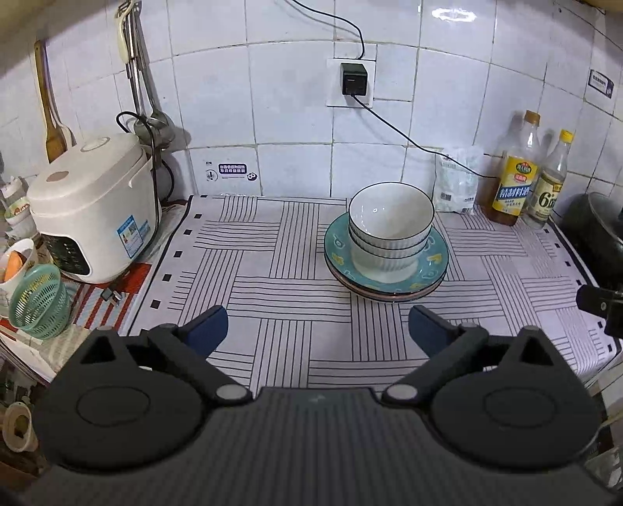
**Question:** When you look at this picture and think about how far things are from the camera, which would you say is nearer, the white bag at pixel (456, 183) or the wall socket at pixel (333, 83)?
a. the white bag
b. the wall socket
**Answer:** b. the wall socket

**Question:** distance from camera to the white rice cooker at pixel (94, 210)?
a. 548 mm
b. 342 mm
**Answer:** b. 342 mm

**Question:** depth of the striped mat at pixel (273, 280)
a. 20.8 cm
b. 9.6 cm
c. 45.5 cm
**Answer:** c. 45.5 cm

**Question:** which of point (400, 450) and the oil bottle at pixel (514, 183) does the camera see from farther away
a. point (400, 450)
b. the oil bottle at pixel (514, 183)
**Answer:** b. the oil bottle at pixel (514, 183)

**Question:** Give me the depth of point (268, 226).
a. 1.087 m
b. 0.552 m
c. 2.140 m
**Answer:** b. 0.552 m

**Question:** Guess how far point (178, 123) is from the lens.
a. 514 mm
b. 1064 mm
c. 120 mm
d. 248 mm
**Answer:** a. 514 mm

